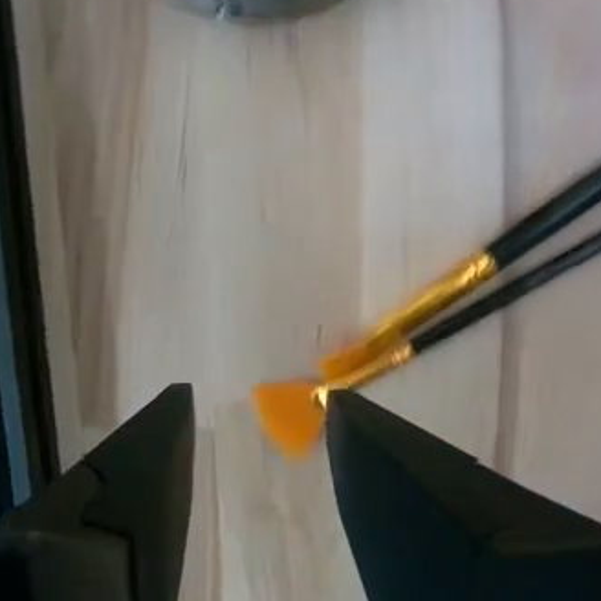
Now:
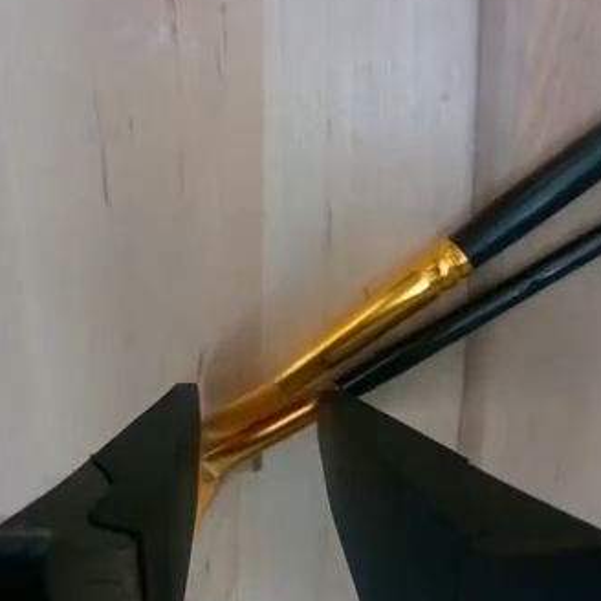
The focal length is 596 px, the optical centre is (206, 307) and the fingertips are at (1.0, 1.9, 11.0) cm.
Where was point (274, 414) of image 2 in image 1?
[366, 363]
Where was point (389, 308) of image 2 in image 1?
[442, 295]
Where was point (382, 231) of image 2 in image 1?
[442, 245]
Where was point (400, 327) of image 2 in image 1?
[451, 306]
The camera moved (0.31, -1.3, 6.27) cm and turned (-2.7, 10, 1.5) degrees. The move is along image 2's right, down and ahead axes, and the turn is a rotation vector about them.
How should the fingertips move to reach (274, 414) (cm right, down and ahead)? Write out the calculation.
Match in image 1: (366, 363)
Lens distortion: small
Corrected for the turn = (366, 363) rotated by (2.7, -10, -1.5) degrees = (259, 331)
Parallax in y = 331 - 414 = -83 px
Pixels from centre = 331 - 307 = 24 px
Depth = (focal length * move down - pixels from centre * move ahead) / parallax = (596 * (-1.3) - 24 * 6.27) / (-83) = (-774.8 - 150.48) / (-83) = -925.28 / (-83) = 11.1 cm
Right of the camera = (x - centre x) * depth / focal length = (274 - 206) * 11.1 / 596 = 1.3 cm
Down from the camera = (y - centre y) * depth / focal length = (414 - 307) * 11.1 / 596 = 2.0 cm
From the fingertips = (right, down, depth) - fingertips = (1.3, 2.0, 11.1) - (1.0, 1.9, 11.0) = (0.3, 0.1, 0.1) cm
Would the fingertips close on that exact spot? yes
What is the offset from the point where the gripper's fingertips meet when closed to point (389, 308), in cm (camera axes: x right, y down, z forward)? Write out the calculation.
Match in image 1: (442, 295)
Lens distortion: small
Corrected for the turn = (442, 295) rotated by (2.7, -10, -1.5) degrees = (328, 264)
Parallax in x = 328 - 389 = -61 px
Pixels from centre = 328 - 206 = 122 px
Depth = (focal length * move right - pixels from centre * move ahead) / parallax = (596 * 0.31 - 122 * 6.27) / (-61) = (184.76 - 764.94) / (-61) = -580.18 / (-61) = 9.5 cm
Right of the camera = (x - centre x) * depth / focal length = (389 - 206) * 9.5 / 596 = 2.9 cm
Down from the camera = (y - centre y) * depth / focal length = (308 - 307) * 9.5 / 596 = 0.0 cm
From the fingertips = (right, down, depth) - fingertips = (2.9, 0.0, 9.5) - (1.0, 1.9, 11.0) = (1.9, -1.9, -1.5) cm
Would the fingertips close on that exact spot? no
